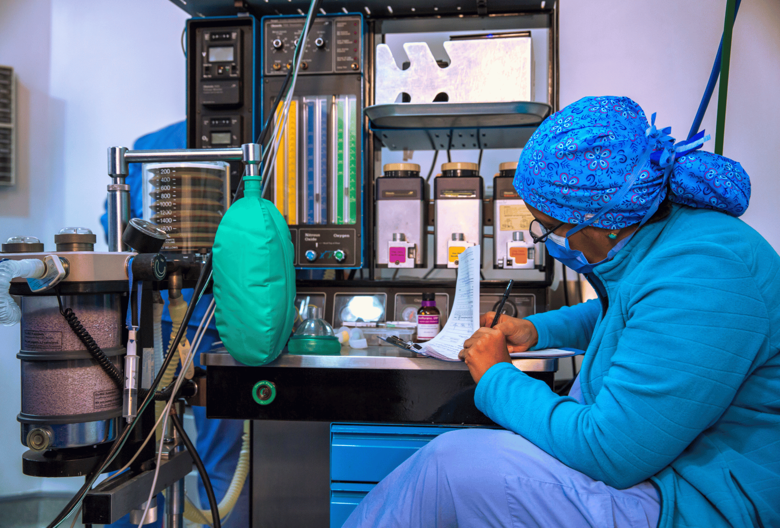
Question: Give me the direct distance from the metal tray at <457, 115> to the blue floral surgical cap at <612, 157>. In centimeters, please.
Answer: 61.3

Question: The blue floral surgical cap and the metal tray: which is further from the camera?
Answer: metal tray

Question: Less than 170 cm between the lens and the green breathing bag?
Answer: Yes.

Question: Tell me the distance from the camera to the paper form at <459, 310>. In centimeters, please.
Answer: 127.9

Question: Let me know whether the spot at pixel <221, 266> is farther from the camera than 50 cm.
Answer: Yes.

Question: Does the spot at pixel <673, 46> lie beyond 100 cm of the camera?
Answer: Yes.

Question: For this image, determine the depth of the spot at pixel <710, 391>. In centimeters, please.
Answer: 83.0

